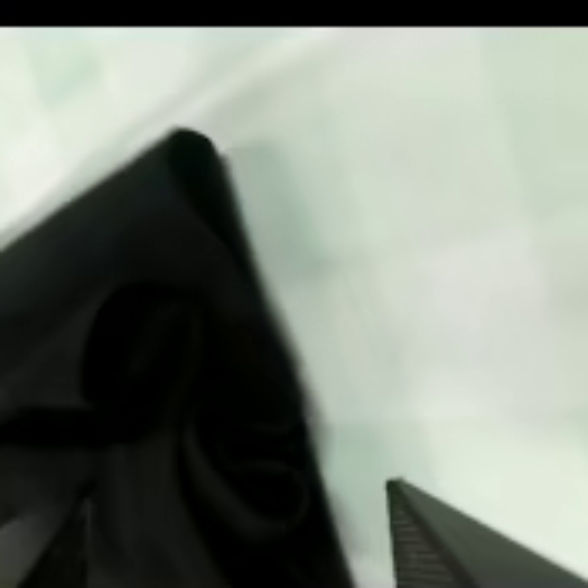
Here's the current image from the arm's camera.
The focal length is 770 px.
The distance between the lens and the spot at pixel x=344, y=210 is 198 mm.
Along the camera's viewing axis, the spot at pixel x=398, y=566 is 186 mm out.
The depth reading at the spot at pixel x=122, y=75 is 236 mm.
